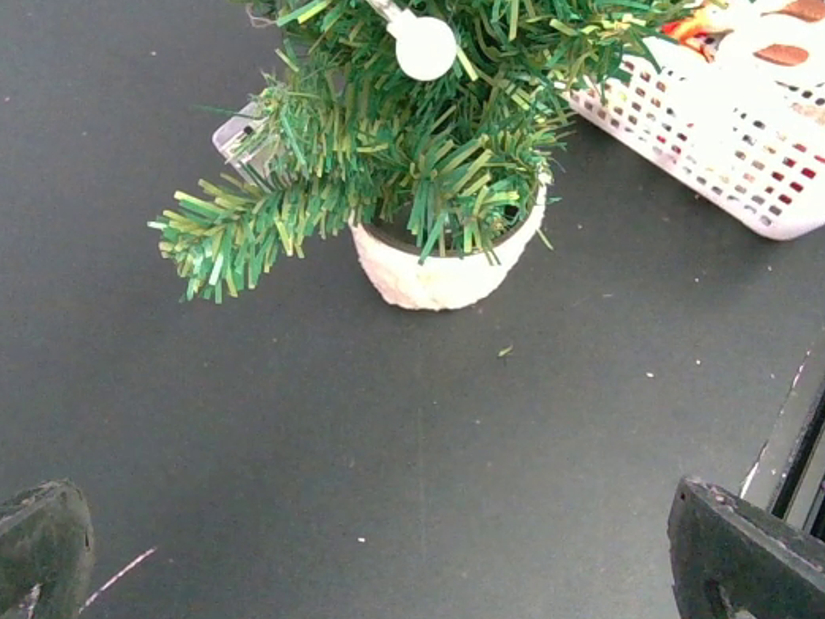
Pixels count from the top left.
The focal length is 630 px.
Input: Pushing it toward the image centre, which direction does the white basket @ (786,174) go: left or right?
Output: left
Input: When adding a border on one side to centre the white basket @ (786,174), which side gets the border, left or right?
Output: right
